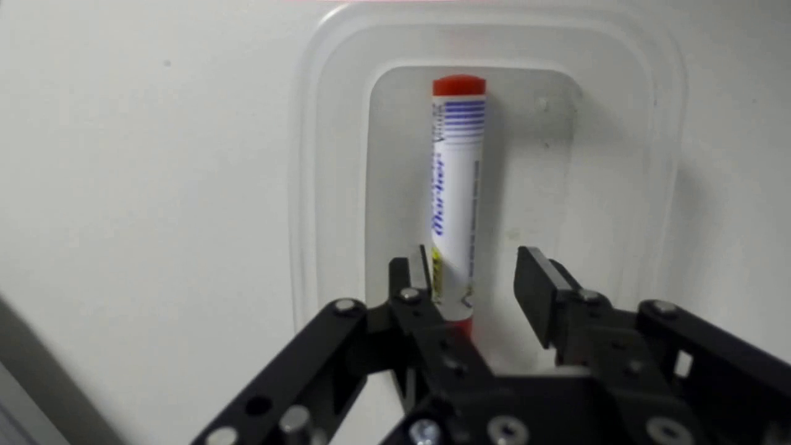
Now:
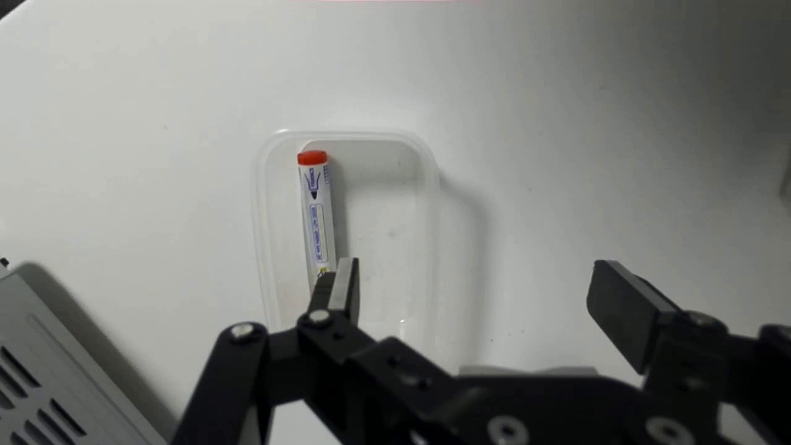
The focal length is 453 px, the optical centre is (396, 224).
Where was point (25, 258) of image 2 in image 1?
out of view
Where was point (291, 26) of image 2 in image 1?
out of view
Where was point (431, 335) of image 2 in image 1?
hidden
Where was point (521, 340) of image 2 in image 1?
hidden
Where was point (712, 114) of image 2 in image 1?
out of view
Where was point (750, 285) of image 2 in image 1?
out of view
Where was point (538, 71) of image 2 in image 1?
out of view
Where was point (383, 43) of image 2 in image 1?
out of view
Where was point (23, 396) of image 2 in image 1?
out of view
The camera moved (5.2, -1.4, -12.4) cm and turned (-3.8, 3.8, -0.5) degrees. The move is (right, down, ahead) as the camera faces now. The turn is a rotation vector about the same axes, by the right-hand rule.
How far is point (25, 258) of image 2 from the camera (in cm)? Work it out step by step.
Match in image 1: out of view, so can't triangulate
Depth ~ 35.6 cm
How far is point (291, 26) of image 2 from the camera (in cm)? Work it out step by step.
Match in image 1: out of view, so can't triangulate
Depth ~ 28.1 cm
